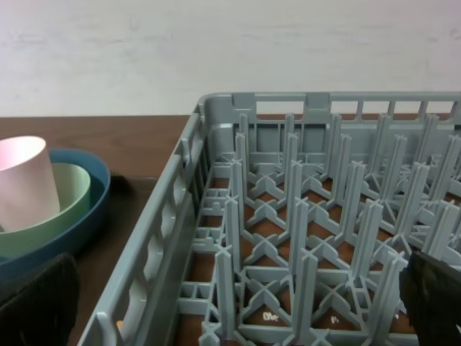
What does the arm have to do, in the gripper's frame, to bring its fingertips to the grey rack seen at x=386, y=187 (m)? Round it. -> You'd move 0.16 meters right, 0.10 meters down and 0.24 meters forward.
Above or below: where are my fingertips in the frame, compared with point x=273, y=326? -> In the frame, the fingertips are above point x=273, y=326.
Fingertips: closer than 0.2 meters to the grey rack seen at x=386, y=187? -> nope
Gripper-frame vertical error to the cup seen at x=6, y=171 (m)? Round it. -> The TCP, moving up or down in the gripper frame to center on the cup seen at x=6, y=171, needs to go 0.06 meters down.
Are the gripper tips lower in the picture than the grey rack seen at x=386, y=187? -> Yep.
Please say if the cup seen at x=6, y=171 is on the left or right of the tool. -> The answer is left.
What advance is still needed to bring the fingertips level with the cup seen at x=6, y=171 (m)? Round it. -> Around 0.19 meters forward.
